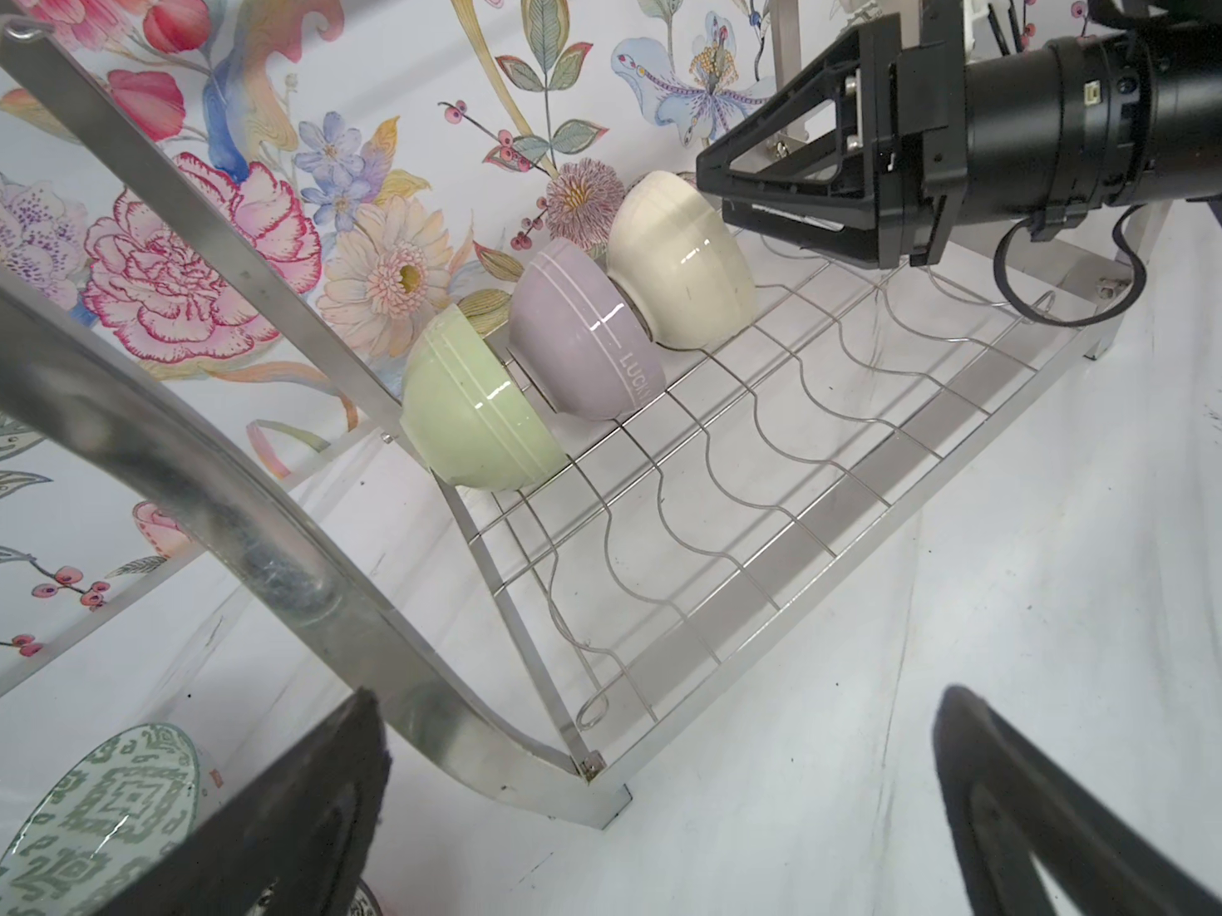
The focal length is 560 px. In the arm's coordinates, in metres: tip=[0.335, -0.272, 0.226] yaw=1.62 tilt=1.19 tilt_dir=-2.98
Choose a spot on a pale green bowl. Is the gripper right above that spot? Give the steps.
Pale green bowl: pixel (478, 432)
Where the gripper would land: (780, 844)
Offset right in the image ≈ -0.126 m
Offset up in the image ≈ 0.163 m
Image right, in the arm's axes = (cos(yaw), sin(yaw)) = (cos(1.62), sin(1.62)) = (-0.049, 0.999)
Image up, in the arm's axes = (-sin(yaw), cos(yaw)) = (-0.999, -0.049)
Move = offset right × image right + offset up × image up = -0.126 × (-0.049, 0.999) + 0.163 × (-0.999, -0.049) = (-0.157, -0.134) m
New position = tip + move = (0.335, -0.272) + (-0.157, -0.134) = (0.178, -0.406) m
Distance to move = √((-0.157)² + (-0.134)²) = 0.206 m
Lined up (within 0.02 m)? 0.206 ≥ 0.02, so no
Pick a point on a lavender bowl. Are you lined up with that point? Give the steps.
Lavender bowl: pixel (578, 339)
Where the gripper would land: (780, 844)
Offset right in the image ≈ -0.070 m
Offset up in the image ≈ 0.208 m
Image right, in the arm's axes = (cos(yaw), sin(yaw)) = (cos(1.62), sin(1.62)) = (-0.049, 0.999)
Image up, in the arm's axes = (-sin(yaw), cos(yaw)) = (-0.999, -0.049)
Move = offset right × image right + offset up × image up = -0.070 × (-0.049, 0.999) + 0.208 × (-0.999, -0.049) = (-0.204, -0.080) m
New position = tip + move = (0.335, -0.272) + (-0.204, -0.080) = (0.131, -0.352) m
Distance to move = √((-0.204)² + (-0.080)²) = 0.219 m
Lined up (within 0.02 m)? 0.219 ≥ 0.02, so no
